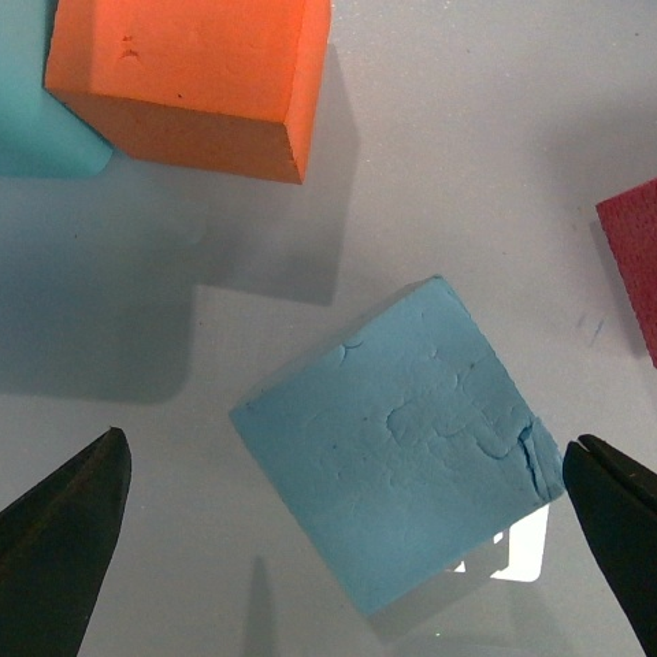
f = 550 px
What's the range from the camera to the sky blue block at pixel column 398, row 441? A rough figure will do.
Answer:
approx. 128 mm
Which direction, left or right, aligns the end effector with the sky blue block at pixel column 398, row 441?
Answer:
right
